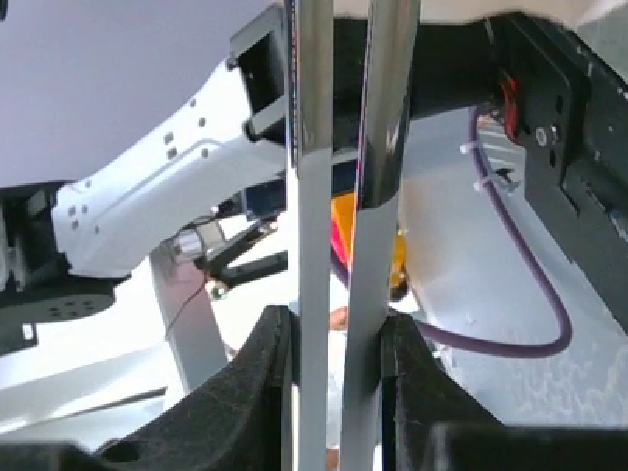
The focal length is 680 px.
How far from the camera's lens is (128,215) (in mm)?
449

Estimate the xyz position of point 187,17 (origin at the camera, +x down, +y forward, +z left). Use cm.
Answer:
(-20.5, 65.0, 11.8)

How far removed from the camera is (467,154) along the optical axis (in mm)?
517

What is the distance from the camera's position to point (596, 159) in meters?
0.328

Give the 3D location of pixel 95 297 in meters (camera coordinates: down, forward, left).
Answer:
(0.045, 0.502, 0.156)

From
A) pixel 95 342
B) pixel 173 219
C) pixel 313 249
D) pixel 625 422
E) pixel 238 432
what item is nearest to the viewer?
pixel 238 432

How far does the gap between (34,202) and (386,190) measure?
426mm

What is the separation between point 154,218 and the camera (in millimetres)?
453

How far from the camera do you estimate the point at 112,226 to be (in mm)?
456

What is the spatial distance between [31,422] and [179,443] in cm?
377.7

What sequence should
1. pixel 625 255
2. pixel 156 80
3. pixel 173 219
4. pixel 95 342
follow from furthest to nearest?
pixel 95 342 → pixel 156 80 → pixel 173 219 → pixel 625 255

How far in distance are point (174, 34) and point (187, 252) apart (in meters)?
0.439

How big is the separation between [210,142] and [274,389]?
12.47 inches

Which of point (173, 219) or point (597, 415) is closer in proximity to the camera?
point (597, 415)

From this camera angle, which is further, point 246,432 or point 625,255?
point 625,255

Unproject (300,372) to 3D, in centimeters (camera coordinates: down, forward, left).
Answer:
(2.4, 11.7, 0.2)

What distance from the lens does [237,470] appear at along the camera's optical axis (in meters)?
0.066

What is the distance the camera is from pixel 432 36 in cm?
37.6

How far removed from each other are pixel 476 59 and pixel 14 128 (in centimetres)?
49.0

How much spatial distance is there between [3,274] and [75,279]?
0.045 meters

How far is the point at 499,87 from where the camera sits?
0.390 meters

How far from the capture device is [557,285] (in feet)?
1.347

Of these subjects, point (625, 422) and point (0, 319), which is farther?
point (0, 319)
